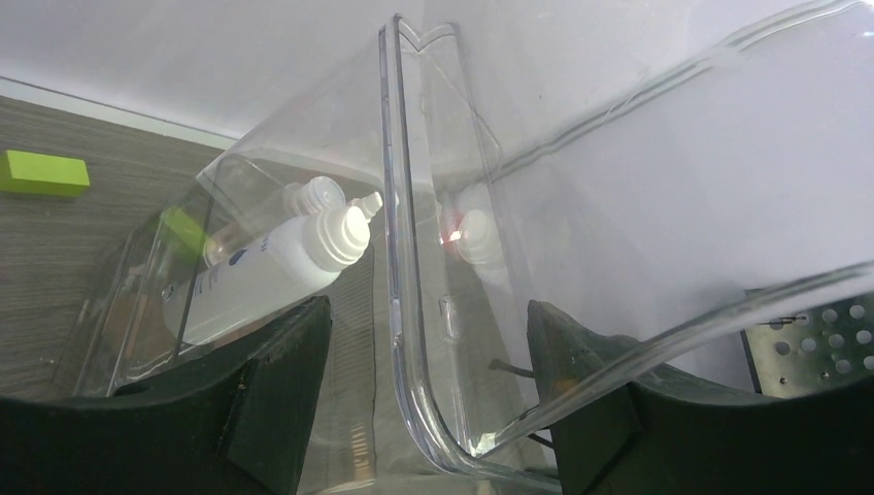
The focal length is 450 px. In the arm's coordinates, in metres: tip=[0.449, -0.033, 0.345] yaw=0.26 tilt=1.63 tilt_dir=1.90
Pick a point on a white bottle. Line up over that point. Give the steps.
White bottle: pixel (301, 265)
Spot straight below the gripper: (41, 492)
Offset right in the image ≈ -0.003 m
Offset up in the image ≈ 0.064 m
Image right, in the arm's axes = (cos(yaw), sin(yaw)) = (cos(0.26), sin(0.26)) = (0.966, 0.257)
Image up, in the arm's axes = (-sin(yaw), cos(yaw)) = (-0.257, 0.966)
Move = offset right × image right + offset up × image up = -0.003 × (0.966, 0.257) + 0.064 × (-0.257, 0.966) = (-0.019, 0.061) m
New position = tip + move = (0.449, -0.033) + (-0.019, 0.061) = (0.430, 0.028) m
Length of the move = √((-0.019)² + 0.061²) = 0.064 m
Lined up to begin with (within 0.02 m)? 0.064 ≥ 0.02, so no
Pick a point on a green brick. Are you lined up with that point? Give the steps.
Green brick: pixel (34, 174)
Spot straight below the gripper: (41, 492)
Offset right in the image ≈ -0.125 m
Offset up in the image ≈ 0.187 m
Image right, in the arm's axes = (cos(yaw), sin(yaw)) = (cos(0.26), sin(0.26)) = (0.966, 0.257)
Image up, in the arm's axes = (-sin(yaw), cos(yaw)) = (-0.257, 0.966)
Move = offset right × image right + offset up × image up = -0.125 × (0.966, 0.257) + 0.187 × (-0.257, 0.966) = (-0.169, 0.149) m
New position = tip + move = (0.449, -0.033) + (-0.169, 0.149) = (0.280, 0.116) m
Length of the move = √((-0.169)² + 0.149²) = 0.225 m
Lined up (within 0.02 m)? 0.225 ≥ 0.02, so no
